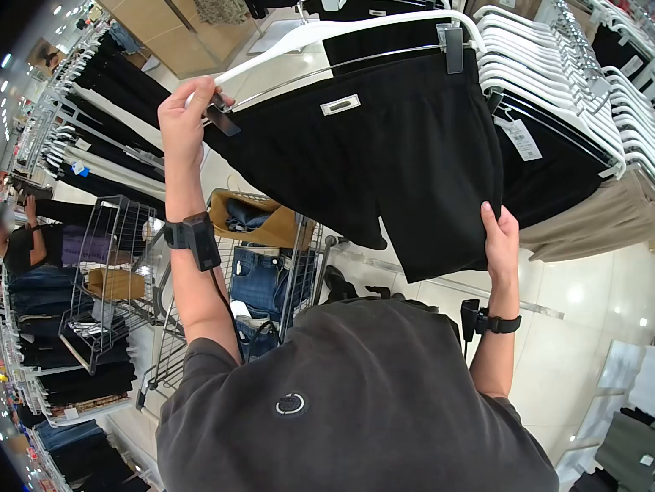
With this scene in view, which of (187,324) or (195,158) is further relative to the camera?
(187,324)

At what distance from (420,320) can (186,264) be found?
36.8 centimetres

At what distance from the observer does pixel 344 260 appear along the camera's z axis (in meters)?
1.523

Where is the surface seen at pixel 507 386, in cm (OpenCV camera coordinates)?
(30.3, 23.9, 31.5)

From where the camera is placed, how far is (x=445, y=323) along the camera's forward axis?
40.3 centimetres

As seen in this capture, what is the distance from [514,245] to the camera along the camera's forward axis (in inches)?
12.16

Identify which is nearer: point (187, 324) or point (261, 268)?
point (187, 324)

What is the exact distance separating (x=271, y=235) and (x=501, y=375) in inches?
26.49

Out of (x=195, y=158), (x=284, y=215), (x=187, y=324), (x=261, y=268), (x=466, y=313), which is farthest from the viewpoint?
(x=261, y=268)

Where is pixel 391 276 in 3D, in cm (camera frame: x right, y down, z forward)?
(36.0, 17.2, 143.8)

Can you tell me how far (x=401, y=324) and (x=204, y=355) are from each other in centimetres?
28.3

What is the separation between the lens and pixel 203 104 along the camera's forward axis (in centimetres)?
23.0

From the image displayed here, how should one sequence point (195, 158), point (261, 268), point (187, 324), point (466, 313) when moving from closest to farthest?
point (195, 158) < point (187, 324) < point (466, 313) < point (261, 268)

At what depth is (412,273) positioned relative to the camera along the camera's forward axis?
0.616 m

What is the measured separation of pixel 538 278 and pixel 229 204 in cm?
182.2

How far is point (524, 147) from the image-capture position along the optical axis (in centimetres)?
37.3

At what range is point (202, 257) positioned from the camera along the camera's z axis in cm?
28.5

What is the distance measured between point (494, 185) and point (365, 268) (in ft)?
3.795

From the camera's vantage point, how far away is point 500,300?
32.8cm

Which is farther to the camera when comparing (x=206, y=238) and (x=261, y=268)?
(x=261, y=268)

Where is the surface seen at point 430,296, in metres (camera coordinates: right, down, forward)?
(0.573, 0.280, 1.354)

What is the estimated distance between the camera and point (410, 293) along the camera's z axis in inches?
56.10

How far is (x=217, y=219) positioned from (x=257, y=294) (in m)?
0.311
